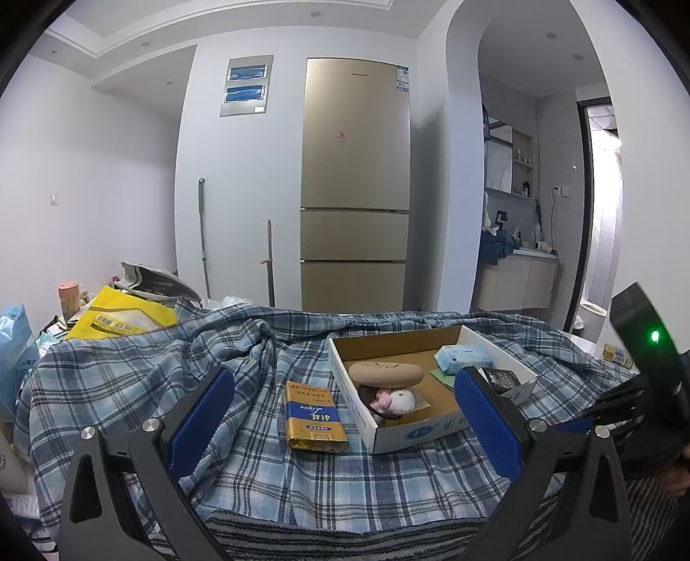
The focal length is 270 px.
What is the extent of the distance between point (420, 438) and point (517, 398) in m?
0.151

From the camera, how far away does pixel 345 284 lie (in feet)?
4.311

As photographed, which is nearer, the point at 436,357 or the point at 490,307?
the point at 436,357

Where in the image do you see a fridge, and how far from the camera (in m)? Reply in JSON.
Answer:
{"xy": [356, 194], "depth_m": 1.192}

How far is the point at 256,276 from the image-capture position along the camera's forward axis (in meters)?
1.746

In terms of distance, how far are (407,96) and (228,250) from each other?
4.781ft

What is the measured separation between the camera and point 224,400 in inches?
3.73

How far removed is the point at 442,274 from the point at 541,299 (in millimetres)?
970

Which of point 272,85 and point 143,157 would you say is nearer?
point 272,85

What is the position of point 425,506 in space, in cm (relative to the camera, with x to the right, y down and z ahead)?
(6.8, 18.0, 16.0)

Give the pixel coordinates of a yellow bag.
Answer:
(116, 319)

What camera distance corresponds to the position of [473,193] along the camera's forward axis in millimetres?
1320

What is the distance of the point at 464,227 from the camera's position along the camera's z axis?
1372 millimetres

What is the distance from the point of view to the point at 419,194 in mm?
1686

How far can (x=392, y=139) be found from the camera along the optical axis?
112.8cm

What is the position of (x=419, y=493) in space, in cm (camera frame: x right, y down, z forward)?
(6.5, 17.6, 17.5)

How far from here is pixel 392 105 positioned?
3.510ft

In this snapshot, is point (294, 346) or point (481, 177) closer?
point (294, 346)

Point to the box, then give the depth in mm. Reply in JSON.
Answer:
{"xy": [413, 431], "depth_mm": 217}

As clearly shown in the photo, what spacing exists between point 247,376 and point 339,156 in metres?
1.111
